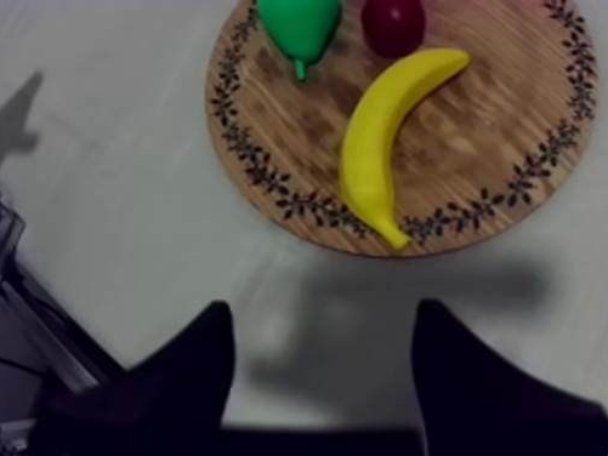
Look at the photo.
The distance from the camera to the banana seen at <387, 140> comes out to two hundred ninety-seven millimetres.
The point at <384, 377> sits two hundred ninety-two millimetres from the camera.
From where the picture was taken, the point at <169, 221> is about three hundred sixty-one millimetres away.
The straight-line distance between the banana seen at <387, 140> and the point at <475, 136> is sixty-five millimetres.
